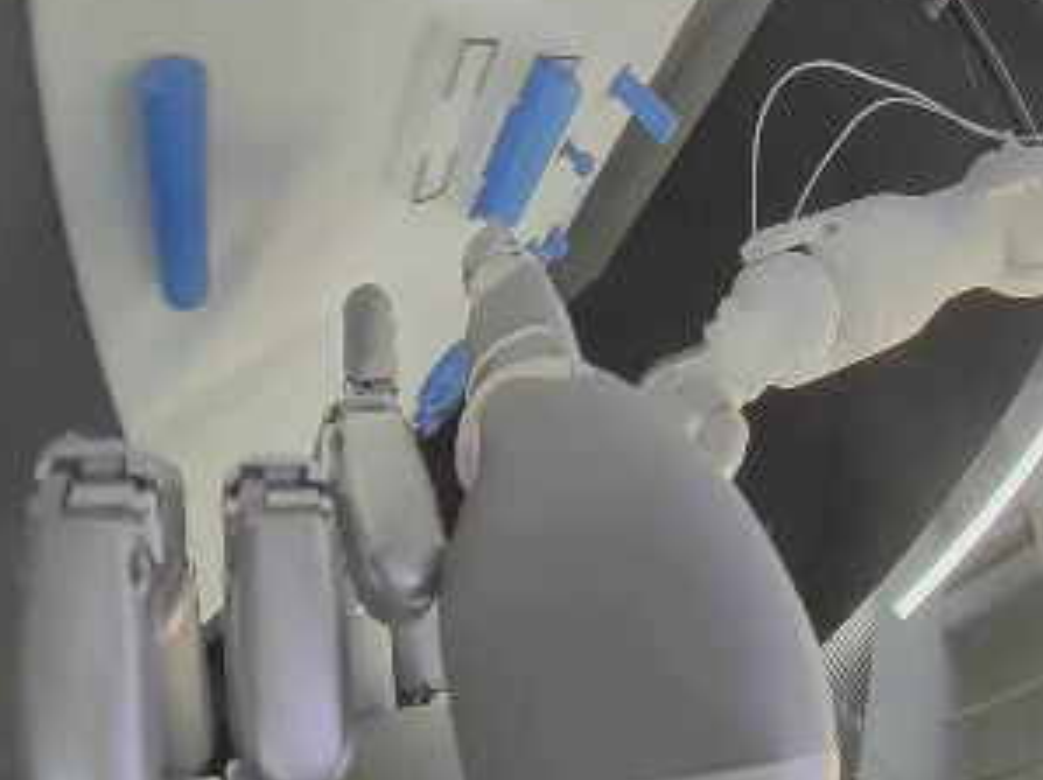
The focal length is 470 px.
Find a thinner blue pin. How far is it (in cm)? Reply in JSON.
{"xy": [173, 89], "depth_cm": 7.1}
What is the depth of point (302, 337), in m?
0.193
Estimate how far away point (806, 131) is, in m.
0.557
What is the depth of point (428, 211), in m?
0.208
